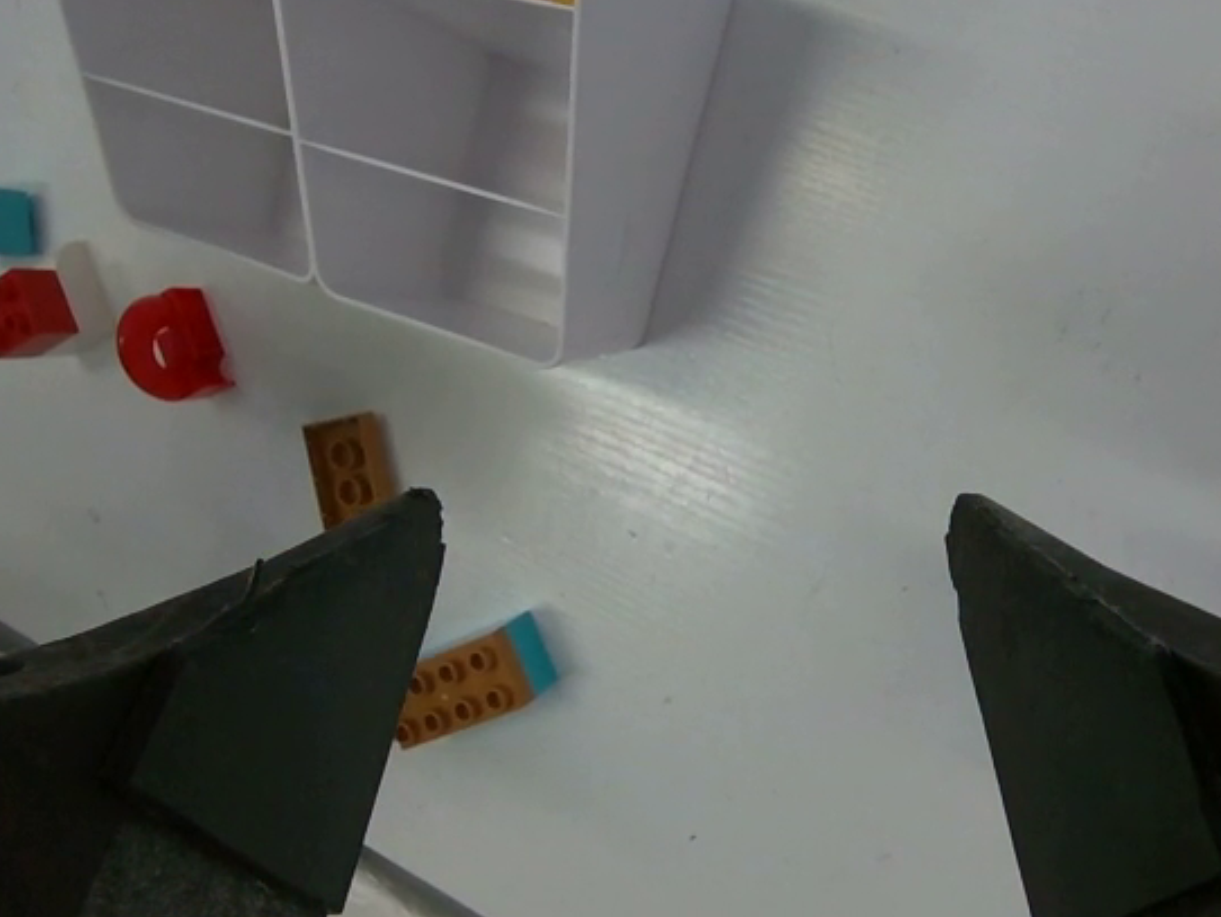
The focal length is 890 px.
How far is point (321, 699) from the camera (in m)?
0.106
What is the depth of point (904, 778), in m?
0.327
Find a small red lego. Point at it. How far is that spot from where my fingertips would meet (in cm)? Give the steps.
Where the fingertips would meet: at (691, 511), depth ≈ 14.9 cm
Small red lego: at (172, 350), depth ≈ 38.5 cm
Forward = object depth − fingertip depth = 38.5 − 14.9 = 23.6 cm
Right of the fingertips ≈ -23.6 cm
Down from the fingertips ≈ -4.1 cm
Straight-line distance = √(forward² + right² + down²) = √(23.6² + (-23.6)² + (-4.1)²) = 33.6 cm
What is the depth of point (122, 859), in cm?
7.2
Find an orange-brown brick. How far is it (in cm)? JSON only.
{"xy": [348, 449], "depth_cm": 37.9}
